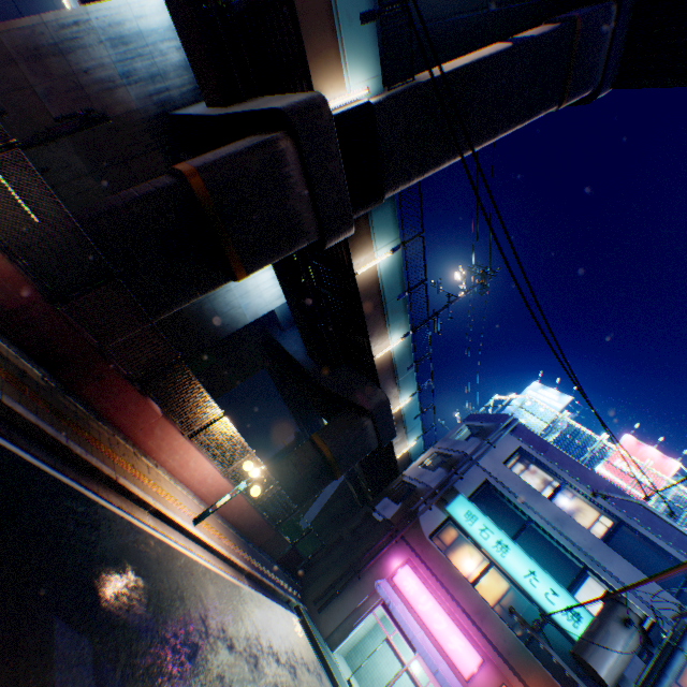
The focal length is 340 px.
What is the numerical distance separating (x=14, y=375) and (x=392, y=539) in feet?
57.0

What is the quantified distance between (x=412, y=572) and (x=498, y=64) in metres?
22.1

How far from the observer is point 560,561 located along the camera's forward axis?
16547mm

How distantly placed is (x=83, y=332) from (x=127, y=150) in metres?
11.8

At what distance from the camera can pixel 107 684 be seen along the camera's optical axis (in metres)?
4.22

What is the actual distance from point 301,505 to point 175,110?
66.1ft

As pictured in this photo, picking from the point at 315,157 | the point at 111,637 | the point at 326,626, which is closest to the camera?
the point at 111,637

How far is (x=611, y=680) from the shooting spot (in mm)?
6762

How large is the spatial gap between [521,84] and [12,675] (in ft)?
65.4

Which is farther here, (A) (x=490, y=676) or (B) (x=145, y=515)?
(A) (x=490, y=676)

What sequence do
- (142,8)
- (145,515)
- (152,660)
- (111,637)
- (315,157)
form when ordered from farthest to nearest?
(142,8) → (315,157) → (145,515) → (152,660) → (111,637)

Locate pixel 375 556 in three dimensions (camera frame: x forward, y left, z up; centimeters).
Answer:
(1748, -161, -1085)

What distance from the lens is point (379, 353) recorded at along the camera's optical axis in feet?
57.5

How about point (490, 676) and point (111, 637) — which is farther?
point (490, 676)

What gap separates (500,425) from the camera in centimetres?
2109

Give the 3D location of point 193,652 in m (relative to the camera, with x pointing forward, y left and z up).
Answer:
(6.29, 2.74, -5.65)

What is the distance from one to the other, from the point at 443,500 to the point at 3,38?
87.7 feet

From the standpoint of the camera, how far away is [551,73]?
14.4 metres

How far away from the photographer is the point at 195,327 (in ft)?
67.5

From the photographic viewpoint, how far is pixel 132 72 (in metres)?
13.9

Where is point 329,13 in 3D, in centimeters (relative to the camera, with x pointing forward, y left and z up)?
(928, 39, 892)

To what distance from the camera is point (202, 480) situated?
11.3 meters
